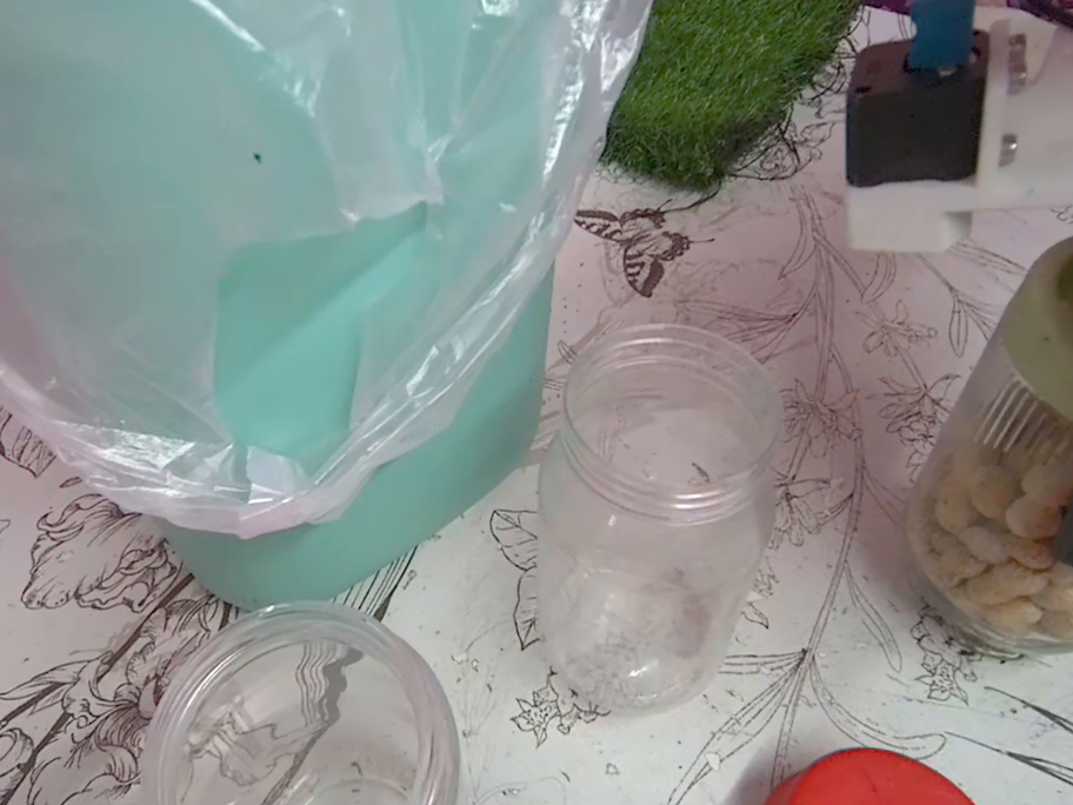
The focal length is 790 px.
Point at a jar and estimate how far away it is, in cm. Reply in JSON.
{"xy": [658, 465], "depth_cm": 22.8}
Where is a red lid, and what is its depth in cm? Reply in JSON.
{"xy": [870, 798], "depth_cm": 25.0}
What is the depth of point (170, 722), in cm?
20.7
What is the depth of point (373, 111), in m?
0.156
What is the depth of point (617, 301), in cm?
45.2
